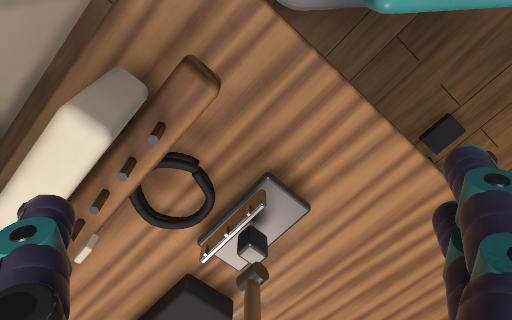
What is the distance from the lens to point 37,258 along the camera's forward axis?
89 millimetres

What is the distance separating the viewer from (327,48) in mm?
1338

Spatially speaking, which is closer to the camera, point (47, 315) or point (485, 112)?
point (47, 315)

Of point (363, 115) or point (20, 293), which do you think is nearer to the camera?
point (20, 293)

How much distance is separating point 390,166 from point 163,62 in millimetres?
466

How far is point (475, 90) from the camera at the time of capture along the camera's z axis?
4.633ft

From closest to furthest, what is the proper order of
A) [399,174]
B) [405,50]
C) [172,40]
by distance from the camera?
1. [172,40]
2. [399,174]
3. [405,50]

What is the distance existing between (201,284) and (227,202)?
222mm

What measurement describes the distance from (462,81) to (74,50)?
1407 mm

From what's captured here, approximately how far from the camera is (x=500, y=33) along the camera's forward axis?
1318 millimetres

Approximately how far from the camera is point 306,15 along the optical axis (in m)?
1.29

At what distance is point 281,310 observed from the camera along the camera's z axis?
920 millimetres

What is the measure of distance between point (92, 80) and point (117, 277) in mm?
460

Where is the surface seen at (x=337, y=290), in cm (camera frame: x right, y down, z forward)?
(19.2, 30.7, 89.0)

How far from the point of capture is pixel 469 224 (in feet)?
0.27

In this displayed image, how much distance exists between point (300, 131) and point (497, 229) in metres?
0.63

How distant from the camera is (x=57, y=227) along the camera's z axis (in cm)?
10.1

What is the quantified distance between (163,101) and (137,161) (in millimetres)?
110

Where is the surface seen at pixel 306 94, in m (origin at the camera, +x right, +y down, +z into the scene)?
(0.089, -0.116, 0.670)

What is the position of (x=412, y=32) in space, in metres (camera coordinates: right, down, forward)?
(0.544, -0.443, 1.315)

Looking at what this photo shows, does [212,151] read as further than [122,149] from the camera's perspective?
Yes

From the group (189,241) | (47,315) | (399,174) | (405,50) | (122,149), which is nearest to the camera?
(47,315)

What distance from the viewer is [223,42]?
2.061 feet
